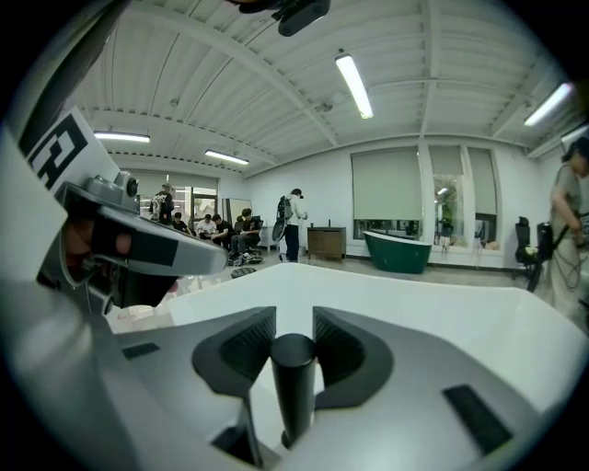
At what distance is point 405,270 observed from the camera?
199.9 cm

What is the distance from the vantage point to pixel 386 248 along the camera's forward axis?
2.082m

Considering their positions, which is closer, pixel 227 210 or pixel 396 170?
pixel 396 170

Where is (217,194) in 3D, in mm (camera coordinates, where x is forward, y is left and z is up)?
(4316, 2673, 1491)

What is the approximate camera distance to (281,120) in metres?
2.243

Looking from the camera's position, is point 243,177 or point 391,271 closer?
point 391,271

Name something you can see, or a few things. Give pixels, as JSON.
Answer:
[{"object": "handle", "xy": [293, 387]}]

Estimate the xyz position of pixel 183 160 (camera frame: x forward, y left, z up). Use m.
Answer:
(3.195, 3.356, 2.326)

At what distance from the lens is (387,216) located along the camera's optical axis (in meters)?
2.721

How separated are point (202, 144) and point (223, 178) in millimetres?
1623

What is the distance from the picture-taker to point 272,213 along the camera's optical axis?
14.451 ft

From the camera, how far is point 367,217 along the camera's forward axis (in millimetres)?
2960

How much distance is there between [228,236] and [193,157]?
8.641 ft

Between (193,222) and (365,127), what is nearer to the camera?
(365,127)

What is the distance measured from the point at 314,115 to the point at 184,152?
344.5 centimetres

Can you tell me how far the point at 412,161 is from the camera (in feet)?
7.307

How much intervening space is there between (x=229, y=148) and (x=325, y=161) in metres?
2.501

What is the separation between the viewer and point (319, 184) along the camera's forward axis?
3.455m
